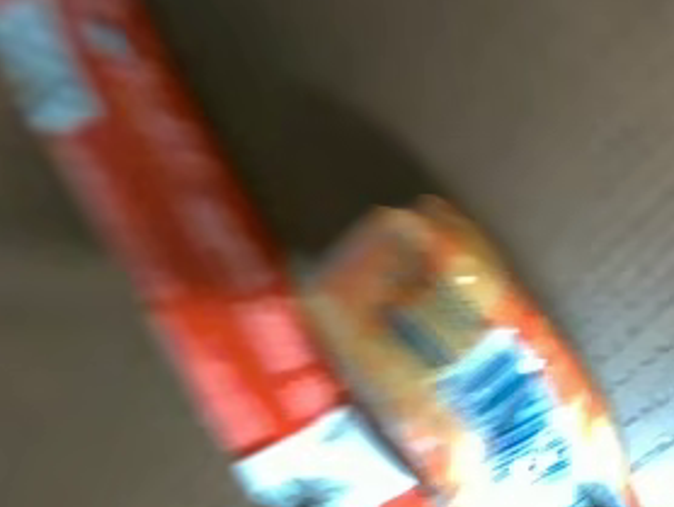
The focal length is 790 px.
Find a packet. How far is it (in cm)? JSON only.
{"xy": [56, 15], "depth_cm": 17.1}
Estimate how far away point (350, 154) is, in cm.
18.0
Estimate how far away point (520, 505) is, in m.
0.130
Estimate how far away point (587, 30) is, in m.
0.177
